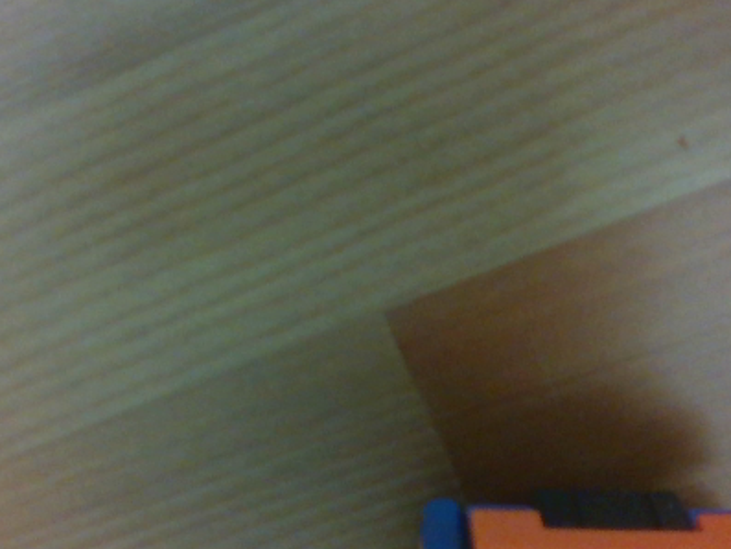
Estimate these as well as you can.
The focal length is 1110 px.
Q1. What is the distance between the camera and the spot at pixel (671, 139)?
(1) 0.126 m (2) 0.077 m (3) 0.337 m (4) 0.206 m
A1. (1) 0.126 m

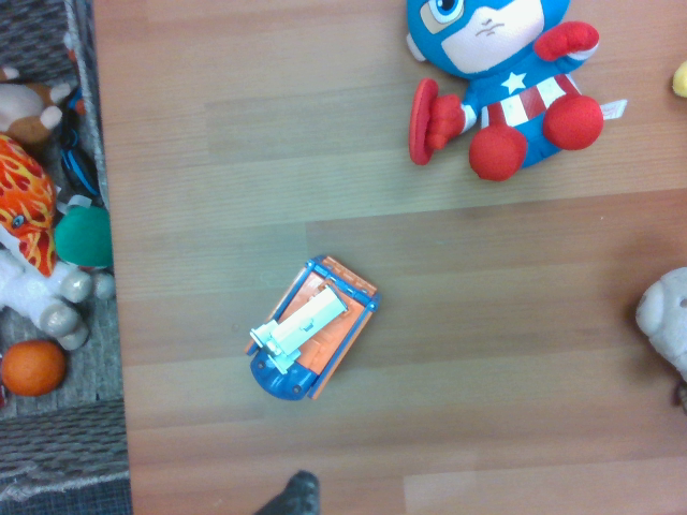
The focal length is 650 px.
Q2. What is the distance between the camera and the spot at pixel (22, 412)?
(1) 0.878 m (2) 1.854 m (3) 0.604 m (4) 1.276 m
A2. (1) 0.878 m

